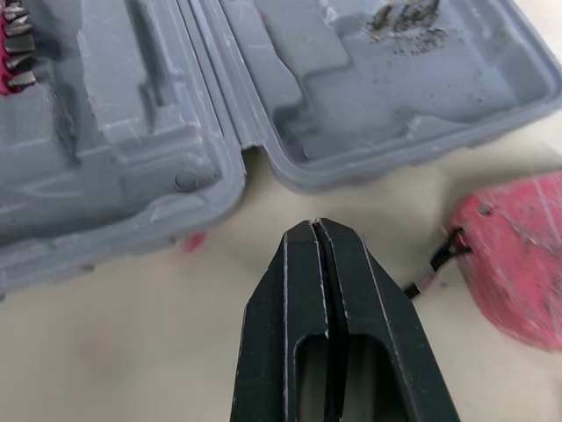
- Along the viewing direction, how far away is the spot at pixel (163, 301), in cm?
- Roughly 10.4 cm
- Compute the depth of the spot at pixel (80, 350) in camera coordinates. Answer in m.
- Roughly 0.097 m
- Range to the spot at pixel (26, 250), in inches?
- Roughly 3.6 in
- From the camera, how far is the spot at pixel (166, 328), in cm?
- Roughly 10.1 cm
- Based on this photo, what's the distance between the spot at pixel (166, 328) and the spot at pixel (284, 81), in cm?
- Roughly 9.0 cm
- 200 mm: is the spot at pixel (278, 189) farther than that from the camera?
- No
